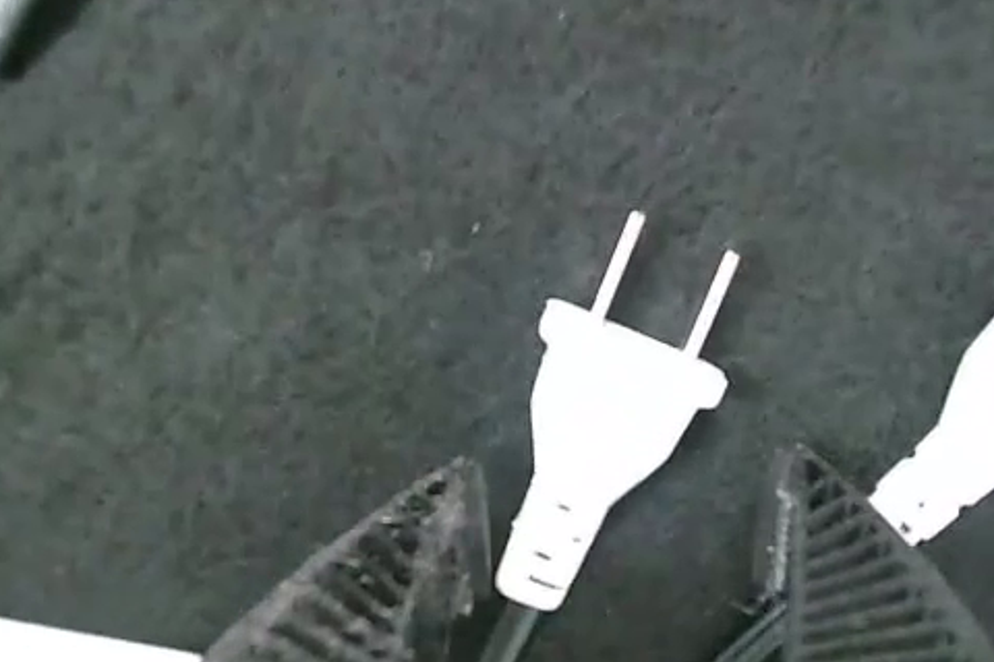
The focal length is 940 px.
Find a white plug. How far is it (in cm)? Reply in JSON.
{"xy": [618, 396], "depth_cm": 11.6}
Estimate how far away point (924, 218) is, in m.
0.123
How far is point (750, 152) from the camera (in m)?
0.122
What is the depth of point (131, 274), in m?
0.121
